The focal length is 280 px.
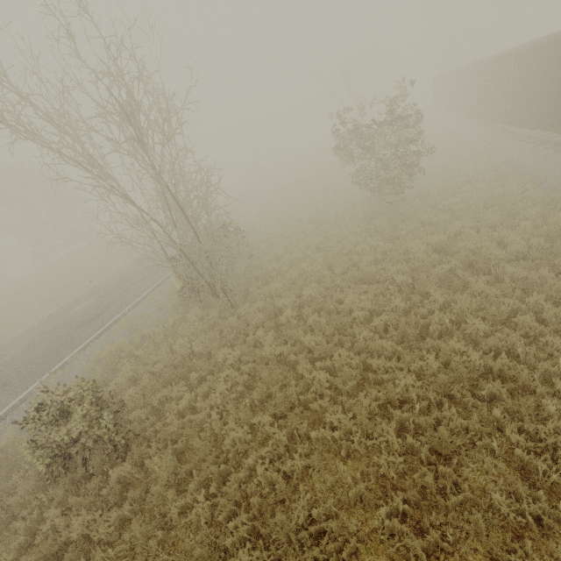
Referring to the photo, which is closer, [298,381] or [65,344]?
[298,381]

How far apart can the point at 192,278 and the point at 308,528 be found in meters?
9.63

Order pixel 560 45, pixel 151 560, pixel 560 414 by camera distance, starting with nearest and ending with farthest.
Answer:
1. pixel 151 560
2. pixel 560 414
3. pixel 560 45

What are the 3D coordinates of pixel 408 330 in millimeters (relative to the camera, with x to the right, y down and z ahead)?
(3189, 1251, 6965)

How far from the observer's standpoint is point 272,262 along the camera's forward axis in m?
13.9

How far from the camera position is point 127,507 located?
560 cm

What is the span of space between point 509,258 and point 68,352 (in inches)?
668

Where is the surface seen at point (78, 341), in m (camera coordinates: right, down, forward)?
(-9.09, 2.74, 12.62)

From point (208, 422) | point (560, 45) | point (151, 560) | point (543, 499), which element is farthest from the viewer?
point (560, 45)

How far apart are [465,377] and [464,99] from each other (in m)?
29.7

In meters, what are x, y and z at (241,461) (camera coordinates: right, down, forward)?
(-0.83, 3.85, 5.96)

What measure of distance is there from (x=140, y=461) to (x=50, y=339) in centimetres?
1054

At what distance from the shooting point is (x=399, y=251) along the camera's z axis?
1094cm

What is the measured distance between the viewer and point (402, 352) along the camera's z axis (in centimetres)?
688

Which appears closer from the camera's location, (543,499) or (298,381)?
(543,499)

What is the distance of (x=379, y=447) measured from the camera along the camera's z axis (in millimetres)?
5375

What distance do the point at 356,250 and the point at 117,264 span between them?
21.2 meters

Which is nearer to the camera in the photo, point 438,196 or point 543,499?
point 543,499

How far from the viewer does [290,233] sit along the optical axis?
17.0 metres

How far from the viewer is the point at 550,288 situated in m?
6.78

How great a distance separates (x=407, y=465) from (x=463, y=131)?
31341 mm

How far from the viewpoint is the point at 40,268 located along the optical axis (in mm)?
32438
